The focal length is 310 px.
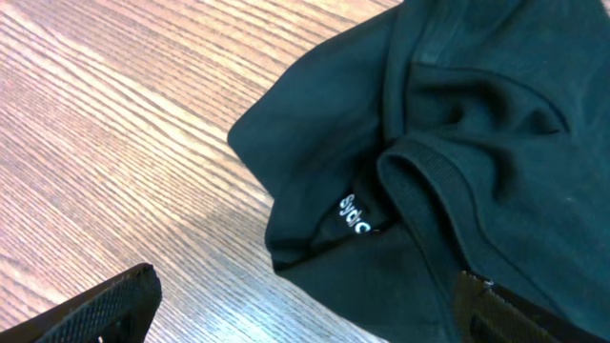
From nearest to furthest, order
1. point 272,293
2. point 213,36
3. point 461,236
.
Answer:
point 461,236
point 272,293
point 213,36

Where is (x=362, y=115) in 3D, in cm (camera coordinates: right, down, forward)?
(3.4, -3.5, 19.0)

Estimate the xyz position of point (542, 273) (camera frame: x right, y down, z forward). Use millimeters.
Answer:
(125, 54, 162)

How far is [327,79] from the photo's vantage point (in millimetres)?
192

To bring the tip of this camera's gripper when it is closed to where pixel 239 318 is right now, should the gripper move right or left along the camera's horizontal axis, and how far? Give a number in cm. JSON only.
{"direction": "left", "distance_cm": 4.2}

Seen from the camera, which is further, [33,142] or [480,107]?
[33,142]

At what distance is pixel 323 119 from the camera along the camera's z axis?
193 millimetres

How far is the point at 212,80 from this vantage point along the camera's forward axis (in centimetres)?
21.6

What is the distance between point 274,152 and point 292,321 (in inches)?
4.20

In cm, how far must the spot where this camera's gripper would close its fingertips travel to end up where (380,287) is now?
9.5

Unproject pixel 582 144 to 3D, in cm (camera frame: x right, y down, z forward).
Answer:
(15.0, -1.5, 16.6)

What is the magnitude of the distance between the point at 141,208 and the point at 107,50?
0.409ft

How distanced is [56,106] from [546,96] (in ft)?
1.086

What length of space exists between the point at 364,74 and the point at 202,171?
0.124m

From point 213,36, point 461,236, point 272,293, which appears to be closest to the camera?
point 461,236

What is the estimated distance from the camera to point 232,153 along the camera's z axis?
0.209 meters

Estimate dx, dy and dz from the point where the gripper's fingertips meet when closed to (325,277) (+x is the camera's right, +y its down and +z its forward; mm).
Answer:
(12, 28, 86)

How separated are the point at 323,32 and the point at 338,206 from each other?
0.115 meters

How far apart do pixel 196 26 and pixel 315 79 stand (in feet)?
0.333

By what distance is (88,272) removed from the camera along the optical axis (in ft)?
0.723

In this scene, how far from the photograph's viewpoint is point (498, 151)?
0.169m

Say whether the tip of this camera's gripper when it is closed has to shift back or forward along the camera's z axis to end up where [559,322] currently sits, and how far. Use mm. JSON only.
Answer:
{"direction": "back", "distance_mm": 33}

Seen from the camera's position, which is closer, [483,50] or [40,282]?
[483,50]

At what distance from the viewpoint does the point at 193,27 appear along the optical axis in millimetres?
223

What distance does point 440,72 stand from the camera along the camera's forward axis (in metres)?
0.177

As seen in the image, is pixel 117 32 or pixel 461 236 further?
pixel 117 32

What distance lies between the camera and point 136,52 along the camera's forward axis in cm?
22.9
